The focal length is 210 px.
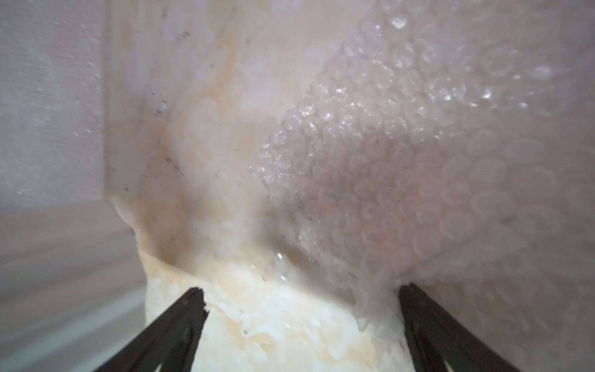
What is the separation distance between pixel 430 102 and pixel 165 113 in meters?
0.167

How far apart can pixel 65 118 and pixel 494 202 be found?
0.342 m

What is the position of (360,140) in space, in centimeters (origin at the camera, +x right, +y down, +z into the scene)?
(3.0, -2.0, 10.2)

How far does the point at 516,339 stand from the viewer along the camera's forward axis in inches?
3.30

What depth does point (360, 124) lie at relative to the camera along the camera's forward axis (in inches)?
3.97

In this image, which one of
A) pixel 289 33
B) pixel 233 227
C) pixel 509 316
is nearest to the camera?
pixel 509 316

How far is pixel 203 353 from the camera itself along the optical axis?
0.161 metres

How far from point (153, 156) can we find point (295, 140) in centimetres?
12.0

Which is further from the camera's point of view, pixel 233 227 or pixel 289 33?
pixel 233 227

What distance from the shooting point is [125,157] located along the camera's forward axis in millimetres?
179

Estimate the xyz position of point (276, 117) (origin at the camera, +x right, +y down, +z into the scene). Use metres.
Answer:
(-0.011, -0.036, 0.118)

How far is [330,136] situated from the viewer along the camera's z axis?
107mm

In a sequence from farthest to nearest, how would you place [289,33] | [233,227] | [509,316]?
[233,227] > [289,33] > [509,316]

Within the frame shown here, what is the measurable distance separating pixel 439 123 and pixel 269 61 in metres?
0.090

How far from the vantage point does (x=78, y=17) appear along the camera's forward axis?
0.625 ft

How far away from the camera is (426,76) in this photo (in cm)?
8.8

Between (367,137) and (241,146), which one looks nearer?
(367,137)

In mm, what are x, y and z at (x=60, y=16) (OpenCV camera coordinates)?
(-226, -150, 202)

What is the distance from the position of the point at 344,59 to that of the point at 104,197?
0.232 metres

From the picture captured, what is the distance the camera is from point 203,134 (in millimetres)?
142

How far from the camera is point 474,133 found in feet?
0.274

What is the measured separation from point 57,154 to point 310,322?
0.299 m

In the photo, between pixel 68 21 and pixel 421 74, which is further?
pixel 68 21
